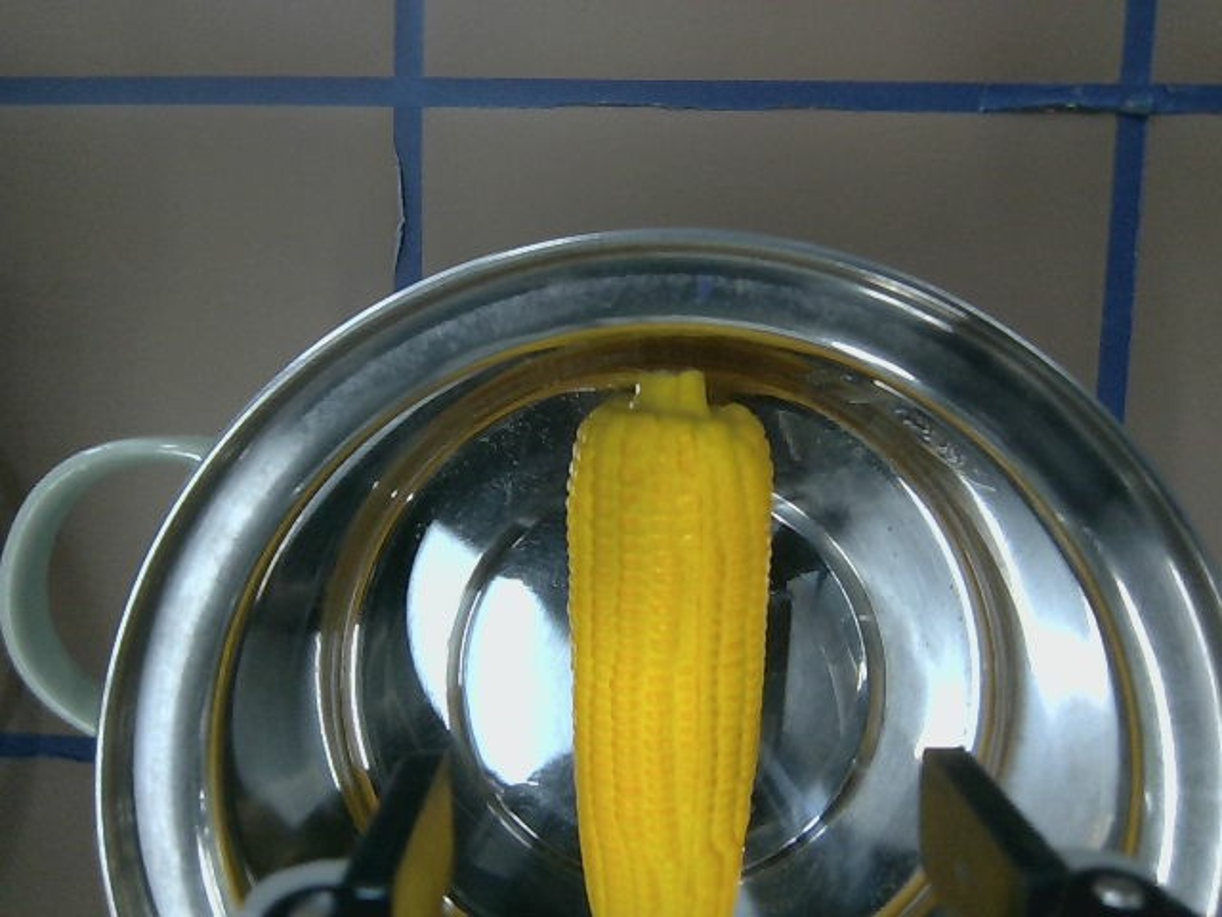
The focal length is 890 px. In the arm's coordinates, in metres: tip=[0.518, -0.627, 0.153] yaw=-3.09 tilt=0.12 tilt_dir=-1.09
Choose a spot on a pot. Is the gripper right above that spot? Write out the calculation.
Pot: pixel (995, 587)
Spot straight below the gripper: (675, 690)
Offset right in the image ≈ 0.083 m
Offset up in the image ≈ 0.022 m
Image right, in the arm's axes = (cos(yaw), sin(yaw)) = (cos(-3.09), sin(-3.09)) = (-0.999, -0.052)
Image up, in the arm's axes = (-sin(yaw), cos(yaw)) = (0.052, -0.999)
Move = offset right × image right + offset up × image up = 0.083 × (-0.999, -0.052) + 0.022 × (0.052, -0.999) = (-0.082, -0.026) m
New position = tip + move = (0.518, -0.627) + (-0.082, -0.026) = (0.436, -0.653) m
Length of the move = √((-0.082)² + (-0.026)²) = 0.086 m
Lined up (within 0.02 m)? 0.086 ≥ 0.02, so no
